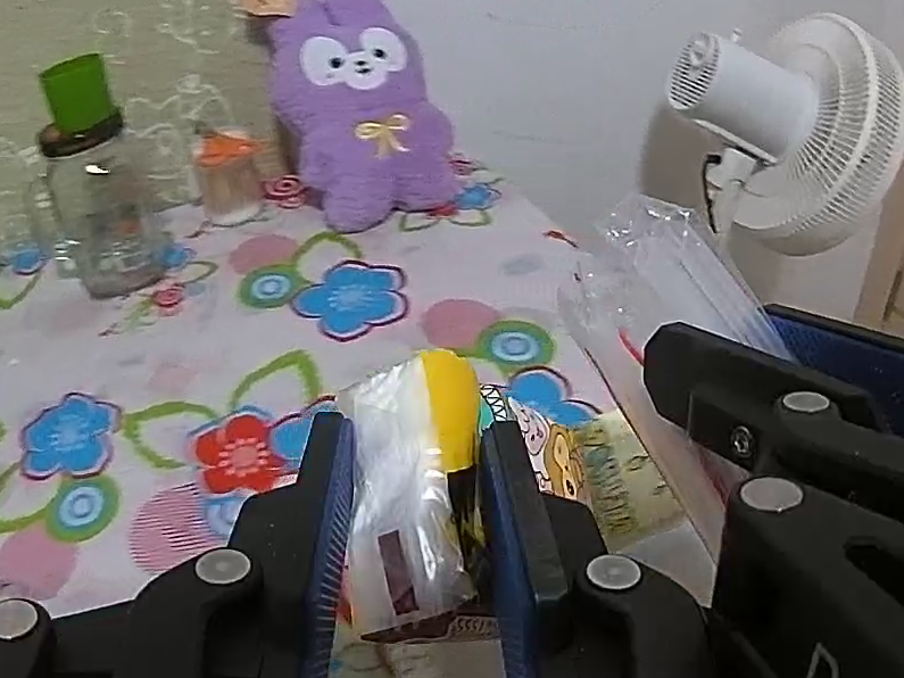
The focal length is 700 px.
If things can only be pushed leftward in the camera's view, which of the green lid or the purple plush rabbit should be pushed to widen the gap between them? the green lid
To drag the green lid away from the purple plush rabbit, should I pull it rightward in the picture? no
